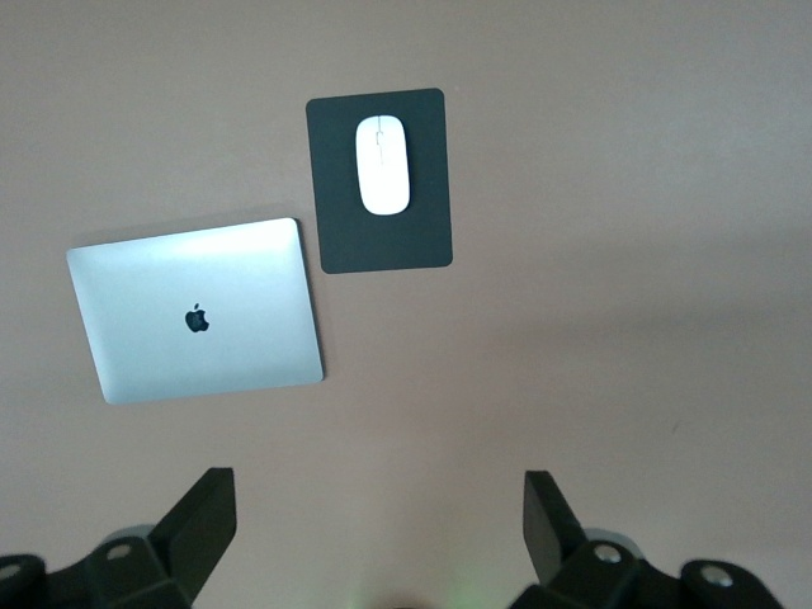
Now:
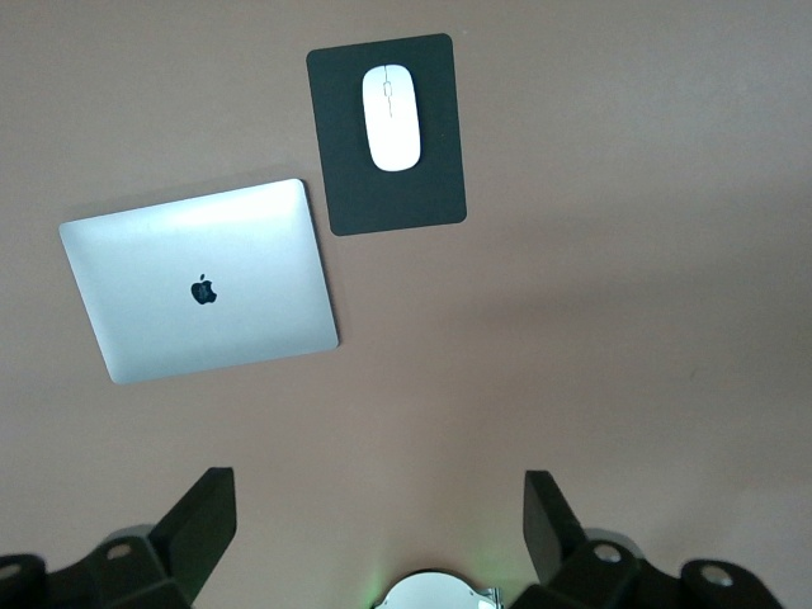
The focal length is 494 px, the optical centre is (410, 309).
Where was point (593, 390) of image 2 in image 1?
[573, 437]
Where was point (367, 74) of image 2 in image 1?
[361, 123]
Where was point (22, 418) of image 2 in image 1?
[17, 431]
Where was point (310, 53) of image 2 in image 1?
[309, 102]
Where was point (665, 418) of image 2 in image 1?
[646, 470]
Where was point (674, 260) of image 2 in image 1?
[657, 313]
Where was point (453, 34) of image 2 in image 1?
[445, 89]
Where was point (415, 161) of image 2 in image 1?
[404, 206]
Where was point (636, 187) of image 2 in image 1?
[619, 240]
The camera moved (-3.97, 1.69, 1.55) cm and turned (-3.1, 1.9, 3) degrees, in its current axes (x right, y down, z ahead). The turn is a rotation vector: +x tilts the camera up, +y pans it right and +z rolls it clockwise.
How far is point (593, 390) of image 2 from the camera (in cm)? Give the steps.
Same point in image 1: (573, 437)
Lens distortion: small
Corrected for the turn = (573, 437) rotated by (3.1, -1.9, -3) degrees = (559, 400)
Parallax in x = 559 − 593 = -34 px
Pixels from centre = 559 − 410 = 149 px
Depth = (focal length × move right − pixels from centre × move ahead) ÷ parallax = (494 × (-3.97) − 149 × 1.55) ÷ (-34) = (-1961.18 − 230.95) ÷ (-34) = -2192.13 ÷ (-34) = 64.5 cm
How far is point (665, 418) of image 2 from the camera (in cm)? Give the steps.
Same point in image 1: (646, 470)
Lens distortion: small
Corrected for the turn = (646, 470) rotated by (3.1, -1.9, -3) degrees = (630, 427)
Parallax in x = 630 − 665 = -35 px
Pixels from centre = 630 − 410 = 220 px
Depth = (focal length × move right − pixels from centre × move ahead) ÷ parallax = (494 × (-3.97) − 220 × 1.55) ÷ (-35) = (-1961.18 − 341) ÷ (-35) = -2302.18 ÷ (-35) = 65.8 cm
